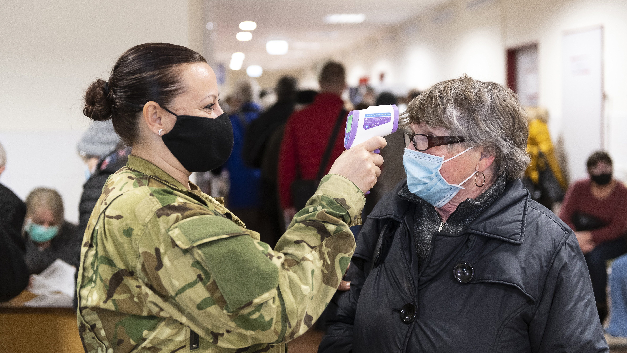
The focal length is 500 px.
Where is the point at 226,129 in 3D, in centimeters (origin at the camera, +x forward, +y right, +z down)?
(129, -22, -12)

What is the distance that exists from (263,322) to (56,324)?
2.16m

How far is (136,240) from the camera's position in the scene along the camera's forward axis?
3.41 feet

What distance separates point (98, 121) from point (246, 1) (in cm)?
757

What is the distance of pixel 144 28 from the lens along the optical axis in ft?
10.3

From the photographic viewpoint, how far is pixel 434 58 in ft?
32.8

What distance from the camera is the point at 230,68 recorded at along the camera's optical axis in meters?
22.7

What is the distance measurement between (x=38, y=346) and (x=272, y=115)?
2.74m

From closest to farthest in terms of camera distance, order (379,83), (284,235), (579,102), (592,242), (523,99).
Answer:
(284,235) → (592,242) → (579,102) → (523,99) → (379,83)

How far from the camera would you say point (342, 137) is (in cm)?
356

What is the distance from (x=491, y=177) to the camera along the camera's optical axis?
1639 millimetres

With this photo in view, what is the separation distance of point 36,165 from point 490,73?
22.7 ft

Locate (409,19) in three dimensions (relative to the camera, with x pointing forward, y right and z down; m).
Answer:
(10.97, 2.10, -3.41)

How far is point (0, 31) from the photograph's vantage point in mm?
3088

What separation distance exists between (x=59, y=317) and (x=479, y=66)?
7486 mm

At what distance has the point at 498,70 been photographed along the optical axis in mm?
7914

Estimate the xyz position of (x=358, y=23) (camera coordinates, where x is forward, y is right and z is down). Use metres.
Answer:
(11.27, 1.01, -3.41)

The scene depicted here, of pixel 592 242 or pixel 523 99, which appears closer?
pixel 592 242

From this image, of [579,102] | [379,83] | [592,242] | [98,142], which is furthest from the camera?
[379,83]

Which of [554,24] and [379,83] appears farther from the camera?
[379,83]

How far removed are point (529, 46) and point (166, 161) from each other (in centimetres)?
725

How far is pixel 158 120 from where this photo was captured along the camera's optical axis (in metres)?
1.19

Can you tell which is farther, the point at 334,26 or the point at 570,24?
the point at 334,26
